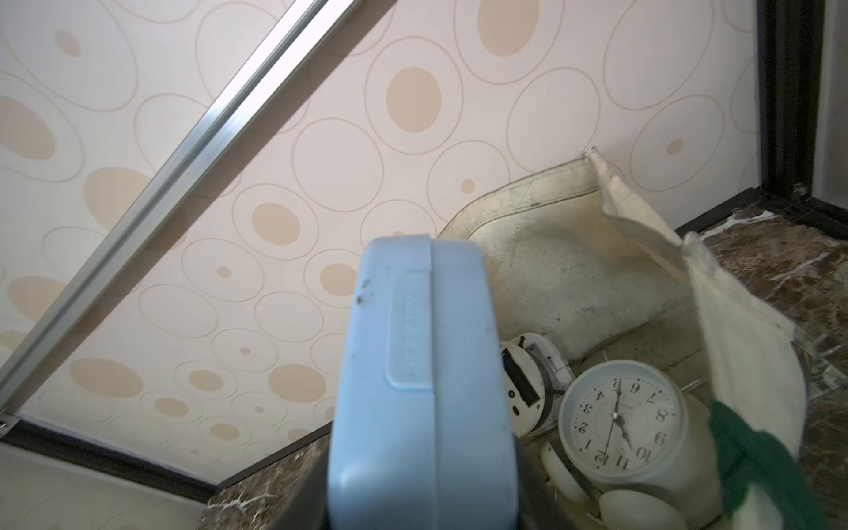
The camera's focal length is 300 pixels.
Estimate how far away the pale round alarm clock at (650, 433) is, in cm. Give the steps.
Real size ≈ 8.3 cm
Edges: (627, 489), (672, 381)
Size in pixels = sqrt((672 - 627)^2 + (489 - 381)^2) = 117 px
Depth = focal length * real size / size in pixels = 300 * 8.3 / 117 = 21.3 cm
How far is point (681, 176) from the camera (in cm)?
37.5
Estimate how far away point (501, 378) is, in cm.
7.1
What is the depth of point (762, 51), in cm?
29.6
